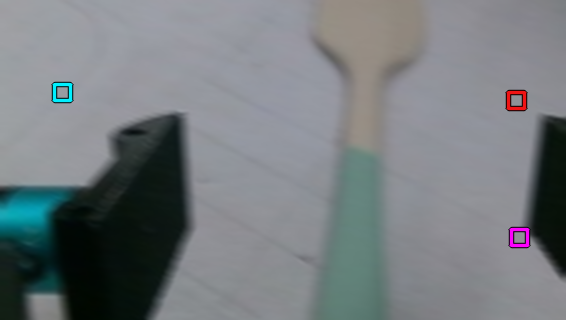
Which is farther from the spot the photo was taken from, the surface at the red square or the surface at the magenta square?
The surface at the red square

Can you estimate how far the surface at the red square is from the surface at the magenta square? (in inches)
2.3 inches

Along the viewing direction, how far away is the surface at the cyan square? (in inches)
7.0 inches

